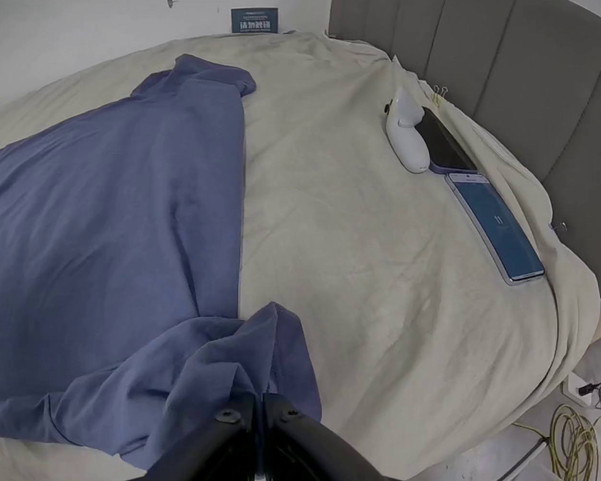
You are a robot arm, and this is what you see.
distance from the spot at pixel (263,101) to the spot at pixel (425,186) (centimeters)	24.7
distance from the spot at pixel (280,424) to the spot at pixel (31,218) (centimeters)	33.9
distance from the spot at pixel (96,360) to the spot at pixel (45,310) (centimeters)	7.4
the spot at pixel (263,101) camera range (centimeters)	36.4
